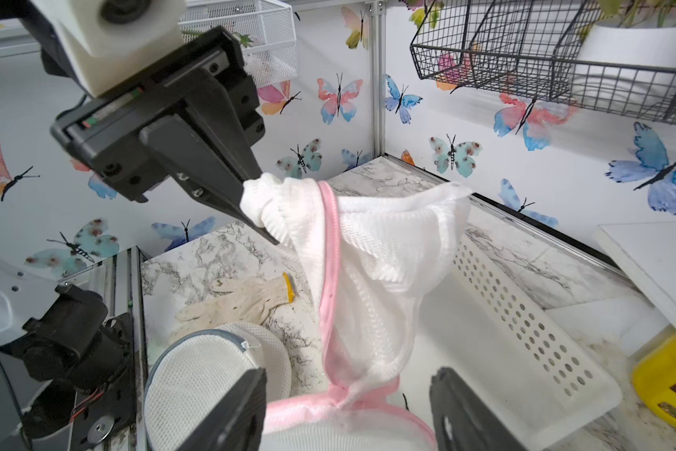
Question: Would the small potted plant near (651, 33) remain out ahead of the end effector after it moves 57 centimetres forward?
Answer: No.

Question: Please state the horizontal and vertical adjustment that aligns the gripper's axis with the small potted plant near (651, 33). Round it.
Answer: Right by 0.29 metres, up by 0.13 metres.

